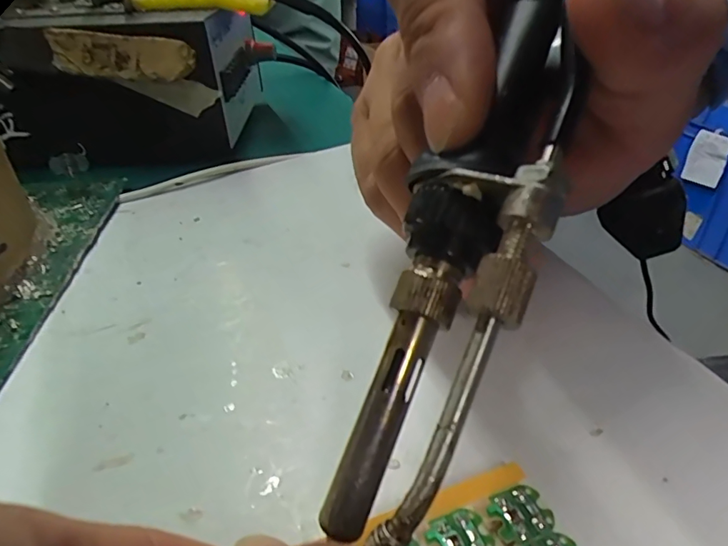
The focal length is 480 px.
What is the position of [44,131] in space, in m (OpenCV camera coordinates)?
(-0.153, -0.068, 0.231)

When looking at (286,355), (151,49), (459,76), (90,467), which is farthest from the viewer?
(151,49)

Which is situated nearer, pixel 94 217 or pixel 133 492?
pixel 133 492

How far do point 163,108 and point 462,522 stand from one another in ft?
0.719

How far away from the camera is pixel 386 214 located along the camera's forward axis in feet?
0.463

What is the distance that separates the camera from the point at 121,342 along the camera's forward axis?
0.480 feet

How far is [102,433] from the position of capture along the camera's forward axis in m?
0.120

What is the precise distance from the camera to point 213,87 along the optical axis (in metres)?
0.229

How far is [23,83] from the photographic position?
21.6 cm

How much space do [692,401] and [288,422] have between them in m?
0.099

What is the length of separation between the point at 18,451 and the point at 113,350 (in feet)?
0.115

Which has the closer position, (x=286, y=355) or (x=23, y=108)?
(x=286, y=355)

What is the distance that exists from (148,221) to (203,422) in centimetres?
11.5

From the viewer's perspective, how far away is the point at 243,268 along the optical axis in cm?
17.8

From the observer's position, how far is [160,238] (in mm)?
194

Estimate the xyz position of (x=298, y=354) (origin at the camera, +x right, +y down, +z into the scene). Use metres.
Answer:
(-0.019, 0.024, 0.141)

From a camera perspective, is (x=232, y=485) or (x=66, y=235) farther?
(x=66, y=235)

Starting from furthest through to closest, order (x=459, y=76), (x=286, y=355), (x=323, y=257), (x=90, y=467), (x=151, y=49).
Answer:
1. (x=151, y=49)
2. (x=323, y=257)
3. (x=286, y=355)
4. (x=90, y=467)
5. (x=459, y=76)

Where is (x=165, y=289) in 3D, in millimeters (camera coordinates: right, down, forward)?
(-69, 6, 167)

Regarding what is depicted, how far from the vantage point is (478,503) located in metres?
0.098

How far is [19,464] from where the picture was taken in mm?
114

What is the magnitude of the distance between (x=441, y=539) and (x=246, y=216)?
0.150 metres

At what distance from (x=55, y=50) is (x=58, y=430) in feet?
0.550
